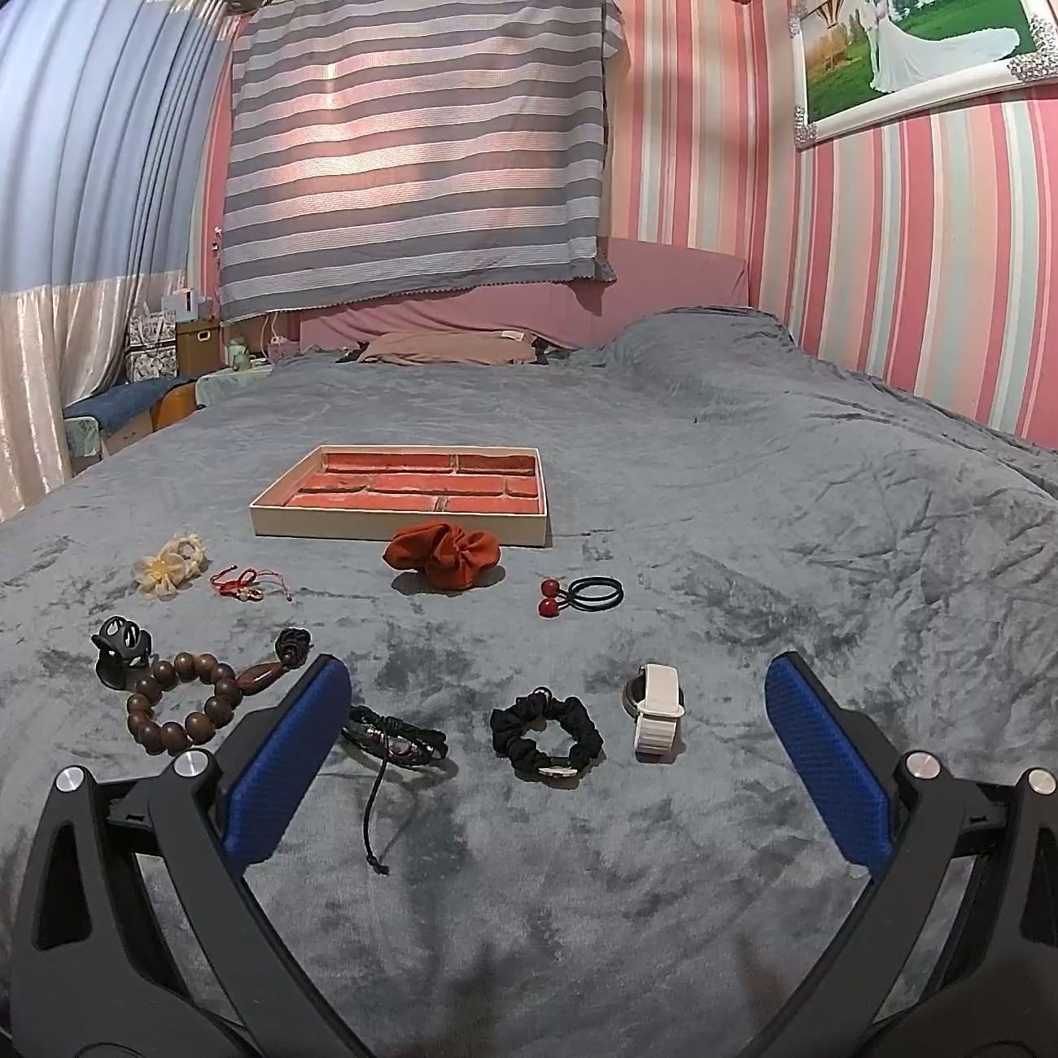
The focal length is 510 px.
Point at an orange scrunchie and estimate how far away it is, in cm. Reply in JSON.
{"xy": [452, 556], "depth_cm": 41.7}
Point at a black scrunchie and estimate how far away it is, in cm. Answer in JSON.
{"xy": [510, 721], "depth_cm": 28.4}
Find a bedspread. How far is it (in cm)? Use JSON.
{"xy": [976, 592], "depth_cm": 35.7}
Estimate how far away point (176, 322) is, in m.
1.75
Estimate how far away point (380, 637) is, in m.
0.36
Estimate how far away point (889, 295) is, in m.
1.15
